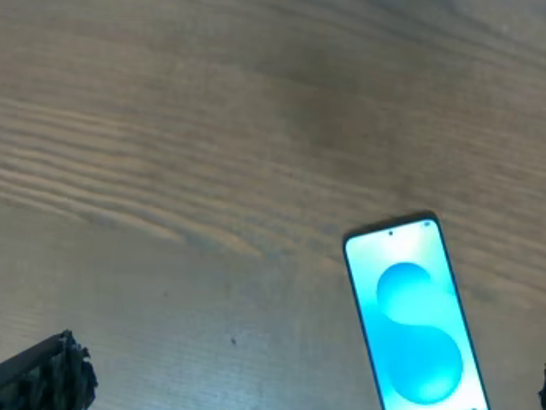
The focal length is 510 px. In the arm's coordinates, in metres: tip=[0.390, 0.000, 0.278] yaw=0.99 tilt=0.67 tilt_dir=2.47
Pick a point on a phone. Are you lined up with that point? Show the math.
Phone: at (420, 346)
Spot straight below the gripper: (292, 317)
Gap right in the image: about 0.092 m
Gap up in the image: about -0.020 m
Image right, in the arm's axes = (cos(yaw), sin(yaw)) = (cos(0.99), sin(0.99)) = (0.549, 0.836)
Image up, in the arm's axes = (-sin(yaw), cos(yaw)) = (-0.836, 0.549)
Move = gap right * image right + gap up * image up = 0.092 * (0.549, 0.836) + (-0.020) * (-0.836, 0.549) = (0.067, 0.066) m
New position = tip + move = (0.390, 0.000) + (0.067, 0.066) = (0.457, 0.066) m
Length of the move = sqrt(0.067^2 + 0.066^2) = 0.094 m
Lined up (within 0.02 m)? 0.094 >= 0.02, so no
